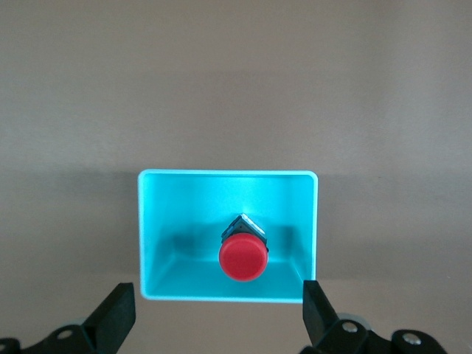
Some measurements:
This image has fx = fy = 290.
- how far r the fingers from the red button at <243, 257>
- 6.0 cm.
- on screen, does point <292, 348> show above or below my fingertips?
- Below.
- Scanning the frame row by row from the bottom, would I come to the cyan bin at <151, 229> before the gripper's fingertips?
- No.
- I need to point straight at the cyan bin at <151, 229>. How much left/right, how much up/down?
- Left 6.5 cm, up 1.2 cm.
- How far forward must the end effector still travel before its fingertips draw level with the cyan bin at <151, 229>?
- 8.4 cm.
